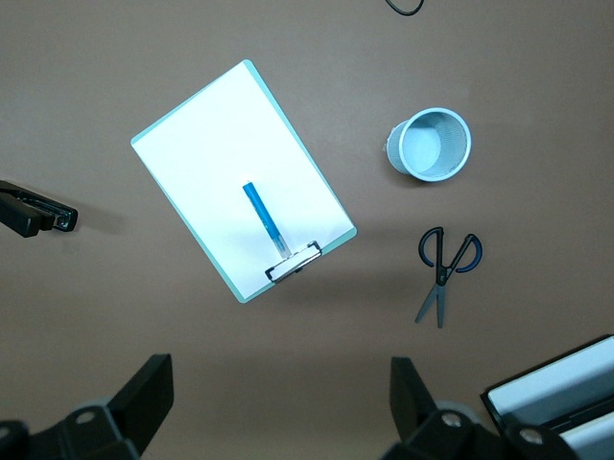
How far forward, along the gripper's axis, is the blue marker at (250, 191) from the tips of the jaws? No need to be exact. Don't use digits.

forty-one centimetres

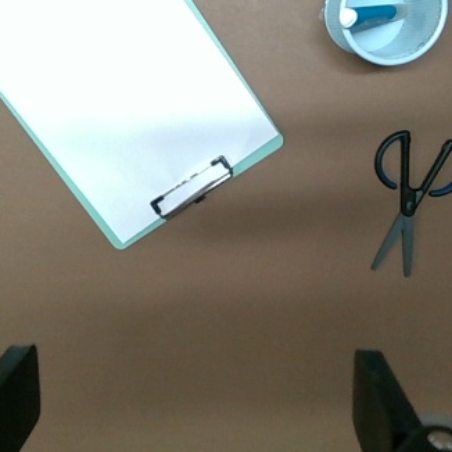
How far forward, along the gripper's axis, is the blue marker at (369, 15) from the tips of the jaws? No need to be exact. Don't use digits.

thirty-four centimetres

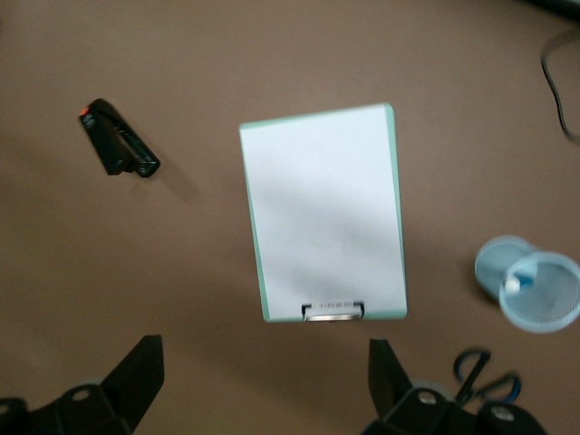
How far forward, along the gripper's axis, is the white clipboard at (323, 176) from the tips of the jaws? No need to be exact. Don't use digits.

thirty-six centimetres

